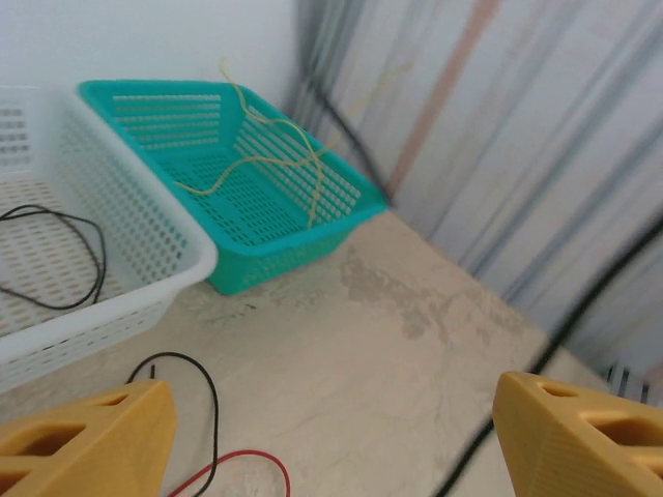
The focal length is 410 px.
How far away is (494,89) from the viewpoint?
24.92 inches

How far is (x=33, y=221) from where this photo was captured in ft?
1.411

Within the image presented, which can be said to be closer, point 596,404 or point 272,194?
point 596,404

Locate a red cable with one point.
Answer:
(250, 451)

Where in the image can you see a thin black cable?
[207,375]

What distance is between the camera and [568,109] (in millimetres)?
577

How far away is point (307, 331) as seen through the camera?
45.7 cm

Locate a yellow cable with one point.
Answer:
(259, 159)

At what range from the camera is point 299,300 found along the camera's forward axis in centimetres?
48.9

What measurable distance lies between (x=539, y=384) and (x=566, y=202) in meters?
0.624

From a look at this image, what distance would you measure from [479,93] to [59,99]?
591 millimetres

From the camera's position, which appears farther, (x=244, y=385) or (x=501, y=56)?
(x=501, y=56)

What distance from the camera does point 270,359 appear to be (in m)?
0.412

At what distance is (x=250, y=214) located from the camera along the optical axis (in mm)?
578

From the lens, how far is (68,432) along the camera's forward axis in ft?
0.234

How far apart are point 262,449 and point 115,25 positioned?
0.587 meters

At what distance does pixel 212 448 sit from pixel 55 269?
0.236 meters

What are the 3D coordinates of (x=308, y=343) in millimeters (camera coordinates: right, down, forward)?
(-21, 107, 445)

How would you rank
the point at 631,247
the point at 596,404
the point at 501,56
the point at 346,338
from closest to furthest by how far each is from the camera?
the point at 596,404
the point at 346,338
the point at 631,247
the point at 501,56

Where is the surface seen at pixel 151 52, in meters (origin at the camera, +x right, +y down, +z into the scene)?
(-0.273, -0.302, 0.623)
